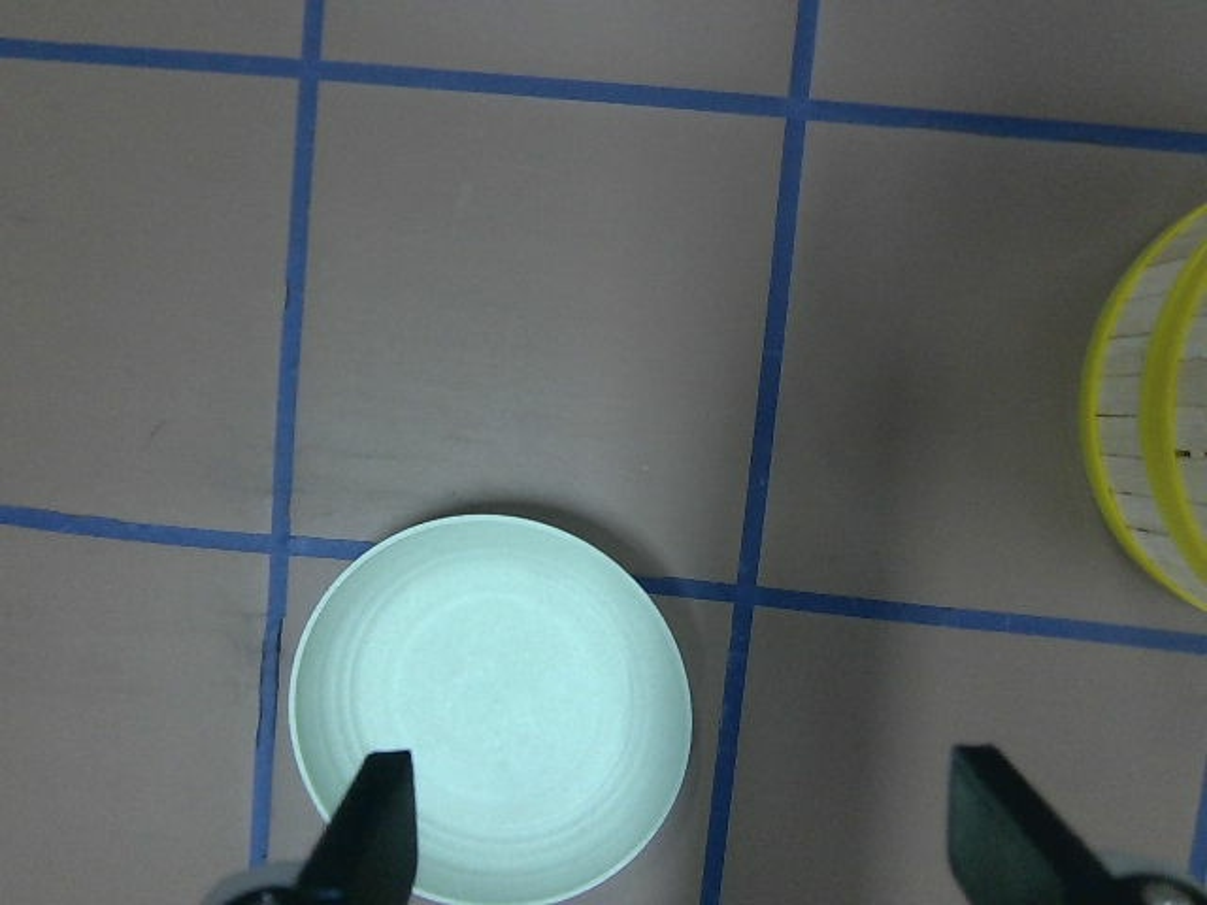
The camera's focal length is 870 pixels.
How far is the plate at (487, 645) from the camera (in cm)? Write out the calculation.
Actual size ≈ 20.0 cm
Edges: (336, 580), (650, 837)
Size in the image = √((650 − 336)² + (837 − 580)²) = 406 px
Distance from the camera = focal length × actual size ÷ size in the image = 870 × 20.0 ÷ 406 = 42.9 cm
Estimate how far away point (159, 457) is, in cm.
46.1
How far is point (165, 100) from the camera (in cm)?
44.7
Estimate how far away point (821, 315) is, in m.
0.434
